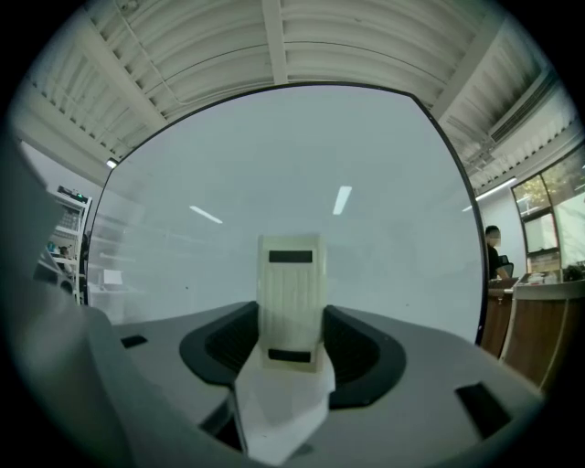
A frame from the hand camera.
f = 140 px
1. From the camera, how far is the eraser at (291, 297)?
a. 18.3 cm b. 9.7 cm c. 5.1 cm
b.
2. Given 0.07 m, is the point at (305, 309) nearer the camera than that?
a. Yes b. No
b.
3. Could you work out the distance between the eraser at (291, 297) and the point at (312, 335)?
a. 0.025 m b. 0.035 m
b.
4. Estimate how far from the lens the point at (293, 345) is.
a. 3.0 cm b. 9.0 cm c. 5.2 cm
b.
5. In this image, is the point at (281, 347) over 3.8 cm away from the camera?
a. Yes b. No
a.
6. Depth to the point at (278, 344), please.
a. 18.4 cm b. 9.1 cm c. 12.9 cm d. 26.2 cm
b.
